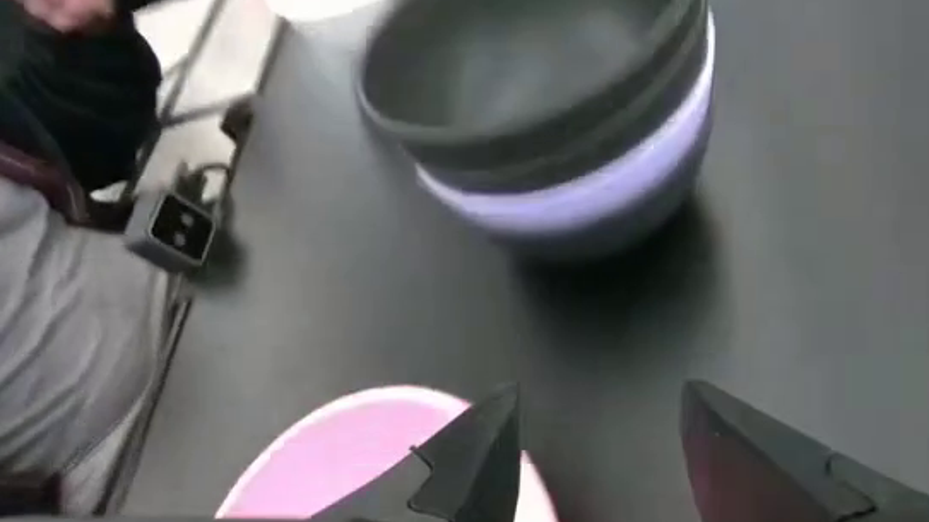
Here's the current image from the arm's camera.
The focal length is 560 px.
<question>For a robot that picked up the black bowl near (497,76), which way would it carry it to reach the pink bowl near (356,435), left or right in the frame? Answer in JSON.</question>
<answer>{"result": "left"}</answer>
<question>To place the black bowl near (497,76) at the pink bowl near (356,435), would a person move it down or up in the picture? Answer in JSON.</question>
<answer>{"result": "down"}</answer>
